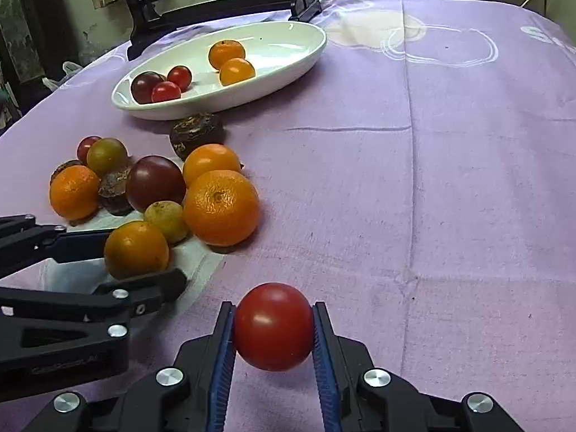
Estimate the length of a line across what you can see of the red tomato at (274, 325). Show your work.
Actual span ≈ 3.0 cm
Opposite edges: (274, 282), (274, 372)
Span in the image = 372 - 282 = 90 px
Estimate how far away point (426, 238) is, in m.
0.174
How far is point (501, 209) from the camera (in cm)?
17.2
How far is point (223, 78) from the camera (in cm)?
31.8
